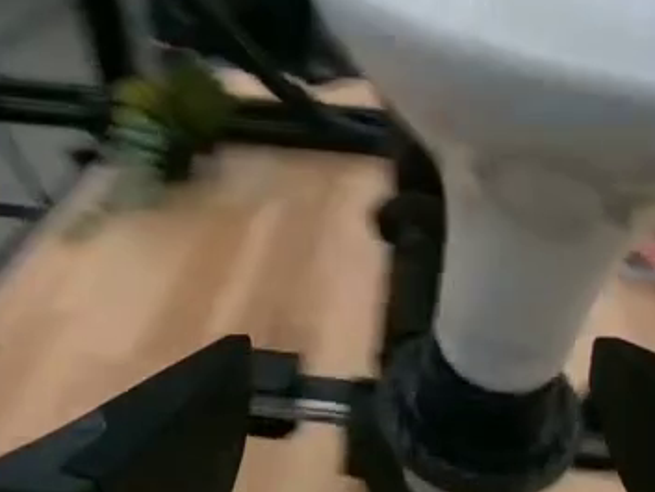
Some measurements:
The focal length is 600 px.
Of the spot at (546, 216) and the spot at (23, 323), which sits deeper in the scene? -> The spot at (23, 323) is further away.
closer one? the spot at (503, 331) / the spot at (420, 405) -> The spot at (503, 331), it seems.
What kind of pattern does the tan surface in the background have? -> Wood-like streaks in lighter and darker tan
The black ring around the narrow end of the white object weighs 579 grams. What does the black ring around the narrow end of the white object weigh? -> 579 grams
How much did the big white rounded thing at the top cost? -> The photo can't tell me what it cost.
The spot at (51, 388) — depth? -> Approximately 413 mm.
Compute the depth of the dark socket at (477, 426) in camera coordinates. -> Around 155 mm.
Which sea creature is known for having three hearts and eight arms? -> The octopus
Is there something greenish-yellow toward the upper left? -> Yes, there is a blurry greenish-yellow thing there.
